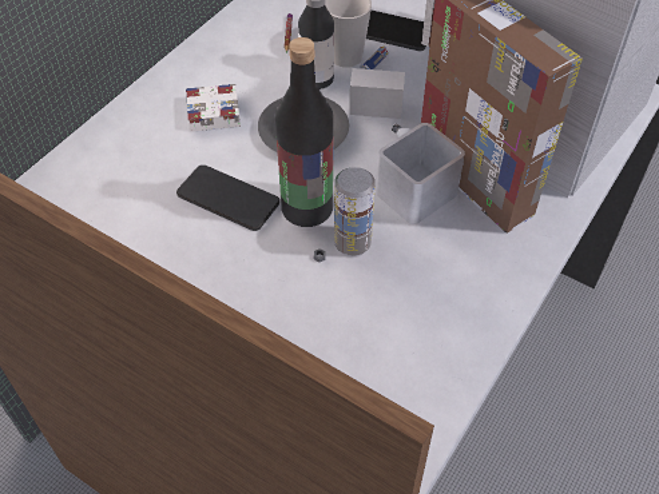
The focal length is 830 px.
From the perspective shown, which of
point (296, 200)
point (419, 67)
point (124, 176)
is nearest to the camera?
point (296, 200)

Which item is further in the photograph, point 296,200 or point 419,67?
point 419,67

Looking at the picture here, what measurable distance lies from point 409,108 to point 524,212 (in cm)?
28.6

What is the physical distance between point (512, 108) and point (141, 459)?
79.1 centimetres

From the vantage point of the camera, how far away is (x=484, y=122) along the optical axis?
1.110 metres

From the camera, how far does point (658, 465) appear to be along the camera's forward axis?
1811 millimetres

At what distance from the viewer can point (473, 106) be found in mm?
1113

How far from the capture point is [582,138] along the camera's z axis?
1.145 m

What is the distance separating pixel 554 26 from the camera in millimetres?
1054

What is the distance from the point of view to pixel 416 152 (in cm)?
124.7

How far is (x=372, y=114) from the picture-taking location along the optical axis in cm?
134.0

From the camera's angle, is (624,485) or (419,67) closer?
(419,67)

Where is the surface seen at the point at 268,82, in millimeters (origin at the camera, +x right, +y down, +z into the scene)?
(-103, -277, 1394)

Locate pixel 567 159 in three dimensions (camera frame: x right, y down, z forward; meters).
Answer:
(0.342, -0.126, 1.189)

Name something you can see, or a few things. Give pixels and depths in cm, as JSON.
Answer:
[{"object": "bottle", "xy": [305, 143], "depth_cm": 106.9}, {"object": "phone", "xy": [229, 196], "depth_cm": 123.0}, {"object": "box", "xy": [213, 107], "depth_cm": 131.8}]

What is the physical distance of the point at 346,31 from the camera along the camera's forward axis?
52.93 inches

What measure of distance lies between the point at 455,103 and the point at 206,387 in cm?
52.4

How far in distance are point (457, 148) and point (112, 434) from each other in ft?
2.277
